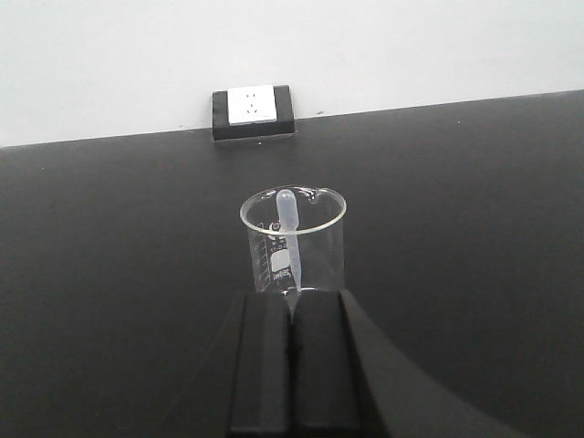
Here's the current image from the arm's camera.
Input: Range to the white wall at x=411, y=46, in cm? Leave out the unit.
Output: 81.9
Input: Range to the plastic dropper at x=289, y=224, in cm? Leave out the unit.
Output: 35.1
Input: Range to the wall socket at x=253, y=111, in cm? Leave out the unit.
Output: 79.8
